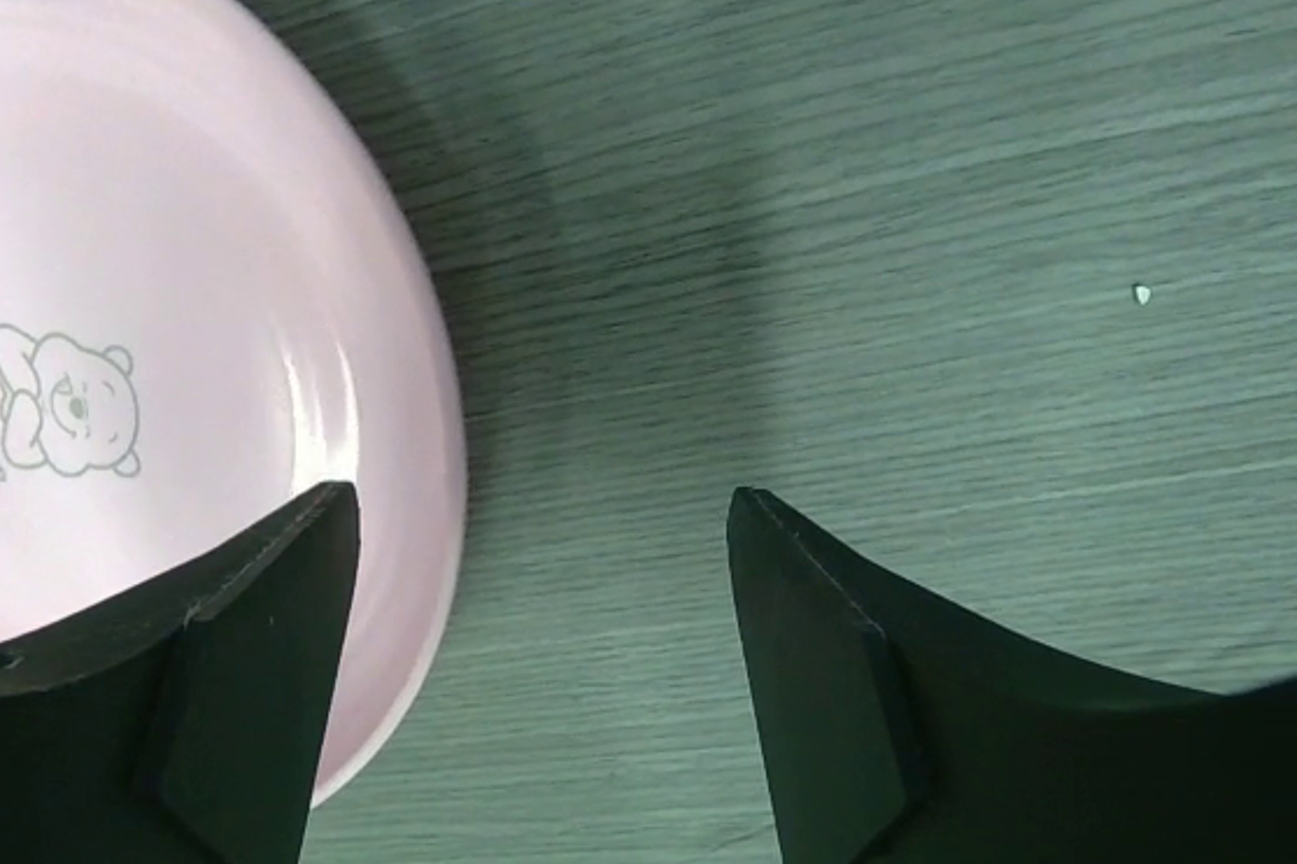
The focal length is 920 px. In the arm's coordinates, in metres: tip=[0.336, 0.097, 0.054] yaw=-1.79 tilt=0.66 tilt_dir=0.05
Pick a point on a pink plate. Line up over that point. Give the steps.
Pink plate: at (124, 306)
Spot straight below the gripper: (579, 443)
Gap right in the image ≈ -0.092 m
Gap up in the image ≈ 0.027 m
Image right, in the arm's axes = (cos(yaw), sin(yaw)) = (cos(-1.79), sin(-1.79)) = (-0.217, -0.976)
Image up, in the arm's axes = (-sin(yaw), cos(yaw)) = (0.976, -0.217)
Move = gap right * image right + gap up * image up = -0.092 * (-0.217, -0.976) + 0.027 * (0.976, -0.217) = (0.046, 0.084) m
New position = tip + move = (0.336, 0.097) + (0.046, 0.084) = (0.382, 0.181) m
Length of the move = sqrt(0.046^2 + 0.084^2) = 0.096 m
Lined up before moving (within 0.02 m)? 0.096 >= 0.02, so no
